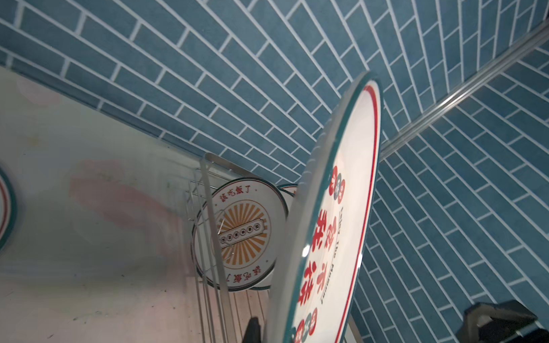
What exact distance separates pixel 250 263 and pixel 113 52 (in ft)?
1.34

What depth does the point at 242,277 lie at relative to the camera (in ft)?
1.07

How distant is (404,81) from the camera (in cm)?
66.2

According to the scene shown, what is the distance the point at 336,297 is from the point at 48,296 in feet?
0.98

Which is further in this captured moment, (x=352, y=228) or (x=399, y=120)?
(x=399, y=120)

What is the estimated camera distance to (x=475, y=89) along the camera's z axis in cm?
73.8

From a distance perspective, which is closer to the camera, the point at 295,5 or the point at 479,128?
the point at 295,5

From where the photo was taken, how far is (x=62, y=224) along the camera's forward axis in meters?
0.27

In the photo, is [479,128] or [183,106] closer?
[183,106]

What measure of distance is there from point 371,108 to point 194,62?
1.325 ft

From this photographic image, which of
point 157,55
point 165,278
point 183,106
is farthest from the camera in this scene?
point 183,106

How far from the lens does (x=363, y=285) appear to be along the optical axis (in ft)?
2.44

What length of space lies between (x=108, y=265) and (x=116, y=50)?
33.5 cm

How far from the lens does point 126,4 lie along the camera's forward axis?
36.5cm

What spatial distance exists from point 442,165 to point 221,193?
0.69m

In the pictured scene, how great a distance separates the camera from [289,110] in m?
0.60

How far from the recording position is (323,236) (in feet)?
0.47

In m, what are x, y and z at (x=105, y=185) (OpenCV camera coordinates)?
(-0.267, 0.022, 0.345)

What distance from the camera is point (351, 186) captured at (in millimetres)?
180

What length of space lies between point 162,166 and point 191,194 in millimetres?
77

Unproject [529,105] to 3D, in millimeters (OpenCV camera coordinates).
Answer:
(679, -160, 653)

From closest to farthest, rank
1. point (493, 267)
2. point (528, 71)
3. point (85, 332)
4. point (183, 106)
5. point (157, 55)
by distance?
1. point (85, 332)
2. point (157, 55)
3. point (183, 106)
4. point (493, 267)
5. point (528, 71)

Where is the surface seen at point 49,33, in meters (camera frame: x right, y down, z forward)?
(-0.348, -0.198, 0.357)
